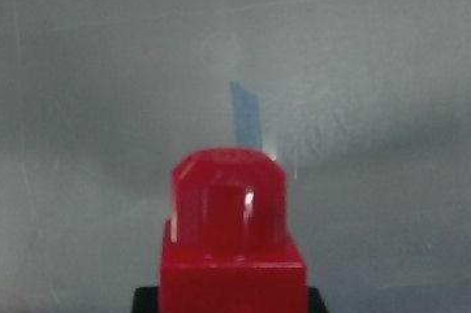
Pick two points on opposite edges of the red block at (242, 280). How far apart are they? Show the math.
Real span ≈ 3.1 cm
Opposite edges: (160, 280), (305, 280)
Span in pixels = 305 − 160 = 145 px
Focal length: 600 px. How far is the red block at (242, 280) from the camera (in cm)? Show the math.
Depth = focal length × real span / span in pixels = 600 × 3.1 / 145 = 12.8 cm
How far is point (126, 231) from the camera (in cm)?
22.7
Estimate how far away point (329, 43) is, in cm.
22.0
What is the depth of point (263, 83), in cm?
22.1
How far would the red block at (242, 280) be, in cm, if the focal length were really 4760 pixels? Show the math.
Depth = focal length × real span / span in pixels = 4760 × 3.1 / 145 = 101.8 cm
